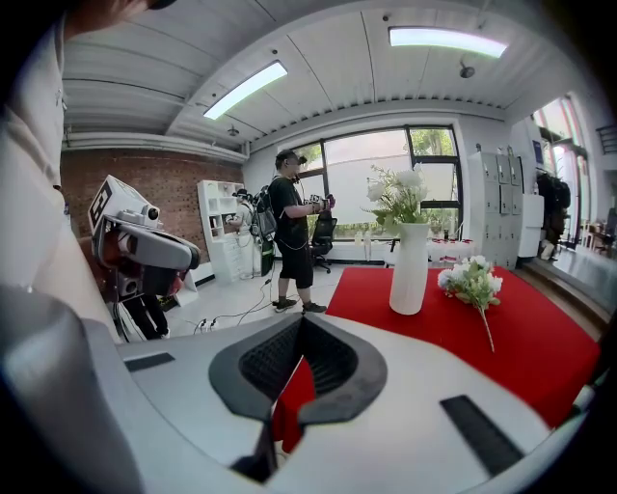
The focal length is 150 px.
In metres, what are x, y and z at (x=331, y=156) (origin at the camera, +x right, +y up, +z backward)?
(0.533, 1.809, -2.780)

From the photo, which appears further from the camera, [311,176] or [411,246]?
[311,176]

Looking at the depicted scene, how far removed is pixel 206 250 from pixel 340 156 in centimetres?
333.6

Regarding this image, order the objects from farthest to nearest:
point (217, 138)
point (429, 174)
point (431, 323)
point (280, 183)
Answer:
point (217, 138), point (429, 174), point (280, 183), point (431, 323)

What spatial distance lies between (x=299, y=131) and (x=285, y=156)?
1984mm

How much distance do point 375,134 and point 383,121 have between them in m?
0.364

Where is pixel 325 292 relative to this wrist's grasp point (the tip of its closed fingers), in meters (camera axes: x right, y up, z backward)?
(0.277, -0.632, -1.833)

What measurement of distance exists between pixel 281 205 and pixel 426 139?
3.062 meters

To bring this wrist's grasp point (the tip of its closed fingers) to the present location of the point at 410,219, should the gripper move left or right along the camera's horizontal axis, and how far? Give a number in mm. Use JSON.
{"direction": "right", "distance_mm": 250}

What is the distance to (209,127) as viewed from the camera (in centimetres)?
197.9

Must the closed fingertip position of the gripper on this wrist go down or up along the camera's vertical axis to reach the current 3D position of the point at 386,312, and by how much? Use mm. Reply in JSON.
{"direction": "down", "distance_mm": 138}

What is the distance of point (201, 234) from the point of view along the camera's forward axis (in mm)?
2525

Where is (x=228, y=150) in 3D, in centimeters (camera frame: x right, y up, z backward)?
(-157.6, 189.3, -250.8)

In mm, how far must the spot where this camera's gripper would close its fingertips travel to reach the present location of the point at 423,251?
333

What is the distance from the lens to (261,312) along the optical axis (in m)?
1.616

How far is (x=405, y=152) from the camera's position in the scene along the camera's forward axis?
217.4 centimetres

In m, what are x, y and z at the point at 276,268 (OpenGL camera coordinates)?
(-0.614, -0.533, -2.974)

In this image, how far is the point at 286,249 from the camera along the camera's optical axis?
1.216 meters

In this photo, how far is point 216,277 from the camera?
2674mm

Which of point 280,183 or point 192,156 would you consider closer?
point 280,183

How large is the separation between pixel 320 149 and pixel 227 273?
123.23 inches

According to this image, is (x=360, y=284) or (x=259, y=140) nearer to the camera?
(x=360, y=284)

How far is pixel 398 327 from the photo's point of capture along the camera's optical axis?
0.944ft

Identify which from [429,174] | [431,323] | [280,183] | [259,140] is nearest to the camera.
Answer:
[431,323]

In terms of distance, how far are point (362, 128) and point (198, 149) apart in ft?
10.136

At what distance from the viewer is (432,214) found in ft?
7.430

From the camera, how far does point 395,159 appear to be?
7.524 feet
